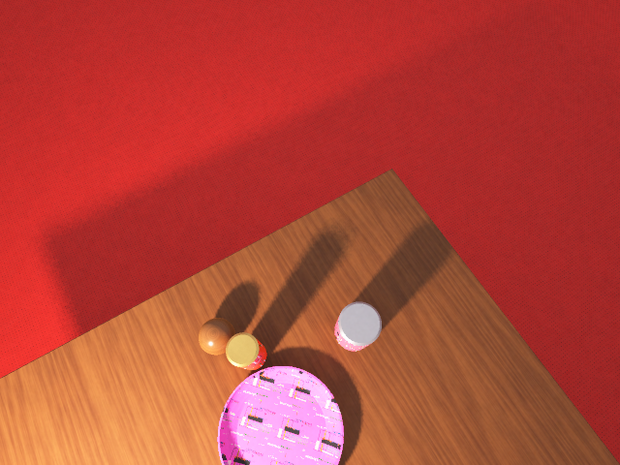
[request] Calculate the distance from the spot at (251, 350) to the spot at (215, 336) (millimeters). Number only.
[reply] 105
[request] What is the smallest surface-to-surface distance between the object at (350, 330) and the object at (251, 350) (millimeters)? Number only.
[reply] 134
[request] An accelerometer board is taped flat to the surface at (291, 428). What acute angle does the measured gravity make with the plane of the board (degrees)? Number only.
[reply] 90
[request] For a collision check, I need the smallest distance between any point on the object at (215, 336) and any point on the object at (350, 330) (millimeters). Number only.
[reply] 187
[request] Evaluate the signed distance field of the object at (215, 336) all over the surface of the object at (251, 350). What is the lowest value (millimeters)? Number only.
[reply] 12
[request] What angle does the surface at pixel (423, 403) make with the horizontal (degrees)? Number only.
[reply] 0
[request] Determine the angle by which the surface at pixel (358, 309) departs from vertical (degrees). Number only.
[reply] 89
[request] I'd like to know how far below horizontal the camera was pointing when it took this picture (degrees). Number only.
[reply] 68
